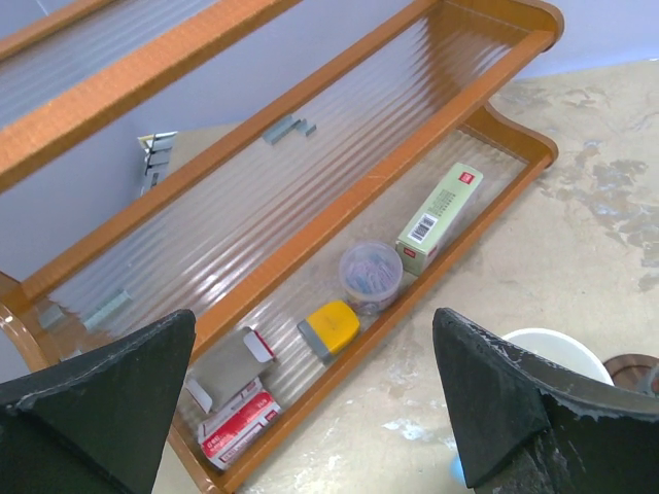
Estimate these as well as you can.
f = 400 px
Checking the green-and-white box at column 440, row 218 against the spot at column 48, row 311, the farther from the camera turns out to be the green-and-white box at column 440, row 218.
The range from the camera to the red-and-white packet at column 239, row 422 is 0.33m.
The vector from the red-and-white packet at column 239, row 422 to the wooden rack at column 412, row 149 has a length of 0.26m.
